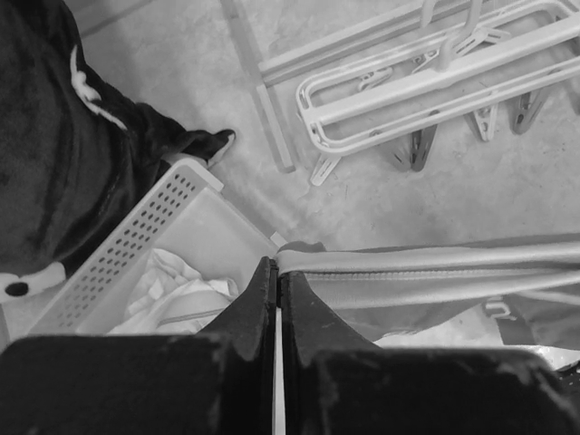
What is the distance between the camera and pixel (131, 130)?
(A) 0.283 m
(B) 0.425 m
(B) 0.425 m
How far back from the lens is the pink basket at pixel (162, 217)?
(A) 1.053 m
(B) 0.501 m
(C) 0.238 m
(B) 0.501 m
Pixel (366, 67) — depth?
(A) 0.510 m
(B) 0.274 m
(A) 0.510 m
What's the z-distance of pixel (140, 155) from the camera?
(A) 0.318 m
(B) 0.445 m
(B) 0.445 m
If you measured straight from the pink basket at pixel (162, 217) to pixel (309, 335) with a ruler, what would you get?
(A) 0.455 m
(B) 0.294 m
(A) 0.455 m
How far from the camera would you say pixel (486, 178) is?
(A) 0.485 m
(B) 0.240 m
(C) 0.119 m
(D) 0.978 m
(A) 0.485 m
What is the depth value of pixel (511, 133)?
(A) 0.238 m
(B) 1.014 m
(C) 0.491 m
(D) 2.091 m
(C) 0.491 m
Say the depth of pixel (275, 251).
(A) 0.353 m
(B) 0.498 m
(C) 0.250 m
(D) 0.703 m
(B) 0.498 m
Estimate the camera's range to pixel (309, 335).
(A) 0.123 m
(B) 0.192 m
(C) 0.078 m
(C) 0.078 m
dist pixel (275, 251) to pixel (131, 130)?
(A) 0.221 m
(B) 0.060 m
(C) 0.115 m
(A) 0.221 m
